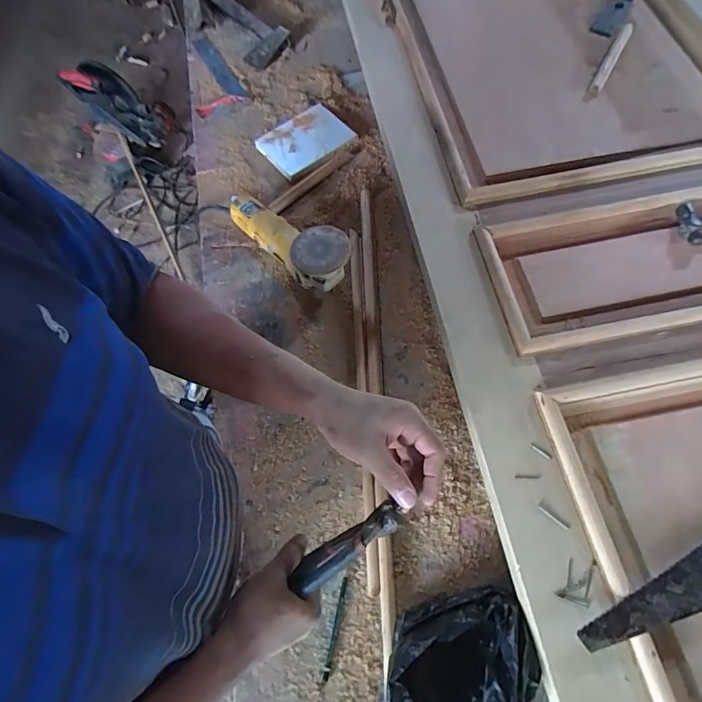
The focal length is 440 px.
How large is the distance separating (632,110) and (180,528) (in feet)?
3.316

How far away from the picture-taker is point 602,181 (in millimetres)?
736

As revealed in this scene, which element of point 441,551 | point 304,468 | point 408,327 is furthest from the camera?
point 408,327

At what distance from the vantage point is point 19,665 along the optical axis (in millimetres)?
208

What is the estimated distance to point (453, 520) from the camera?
0.605 m

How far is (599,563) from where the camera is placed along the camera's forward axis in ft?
1.598

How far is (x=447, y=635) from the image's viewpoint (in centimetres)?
51.3

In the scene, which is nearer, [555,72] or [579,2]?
[555,72]

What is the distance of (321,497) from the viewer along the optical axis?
0.634 m

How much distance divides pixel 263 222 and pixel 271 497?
47.8 cm

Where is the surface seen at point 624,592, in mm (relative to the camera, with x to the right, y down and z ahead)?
(295, 261, 469)

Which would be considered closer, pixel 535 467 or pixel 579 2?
pixel 535 467

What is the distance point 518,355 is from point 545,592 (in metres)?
0.289

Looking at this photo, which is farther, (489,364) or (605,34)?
(605,34)

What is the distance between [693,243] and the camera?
672 millimetres

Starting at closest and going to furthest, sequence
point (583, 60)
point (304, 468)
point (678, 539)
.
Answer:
point (678, 539), point (304, 468), point (583, 60)

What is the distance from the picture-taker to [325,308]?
0.783 m

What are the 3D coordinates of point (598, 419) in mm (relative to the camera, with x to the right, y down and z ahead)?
(327, 91, 579)

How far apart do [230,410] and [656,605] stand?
598 millimetres

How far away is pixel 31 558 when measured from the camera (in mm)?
220

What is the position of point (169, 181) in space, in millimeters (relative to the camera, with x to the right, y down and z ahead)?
(-913, -850, 2248)

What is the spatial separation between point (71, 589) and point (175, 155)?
2409 millimetres

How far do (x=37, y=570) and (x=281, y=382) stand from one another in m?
0.248
